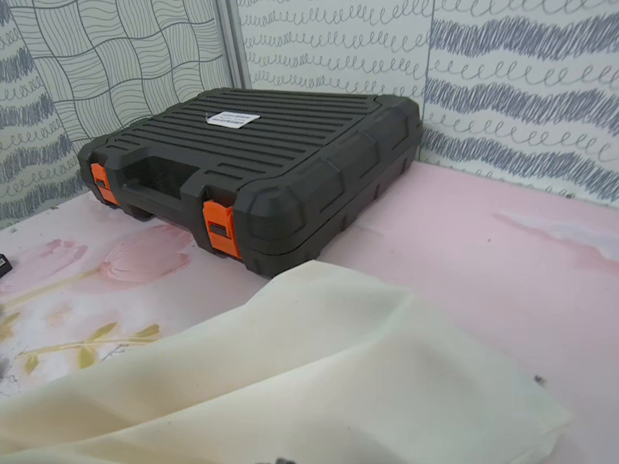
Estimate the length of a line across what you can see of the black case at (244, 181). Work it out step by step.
Physical size: about 38.6 cm
Edge pixels: (82, 175), (386, 188)
Apparent size = sqrt((386 - 82)^2 + (188 - 175)^2) = 304 px
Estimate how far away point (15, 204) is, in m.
0.56
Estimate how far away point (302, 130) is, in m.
0.39
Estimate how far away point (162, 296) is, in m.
0.34
